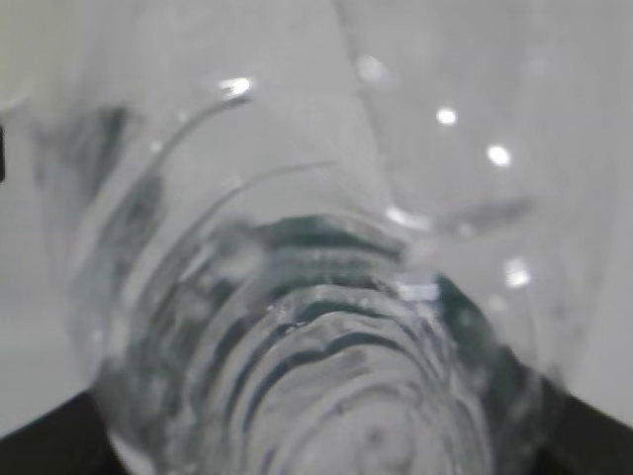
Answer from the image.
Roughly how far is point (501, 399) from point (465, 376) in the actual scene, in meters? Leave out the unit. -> 0.018
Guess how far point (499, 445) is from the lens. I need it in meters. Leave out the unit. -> 0.080
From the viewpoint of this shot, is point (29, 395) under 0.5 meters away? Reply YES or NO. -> YES.
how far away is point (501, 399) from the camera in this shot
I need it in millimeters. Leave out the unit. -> 78
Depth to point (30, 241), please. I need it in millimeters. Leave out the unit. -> 246
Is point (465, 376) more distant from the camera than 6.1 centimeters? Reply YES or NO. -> YES.
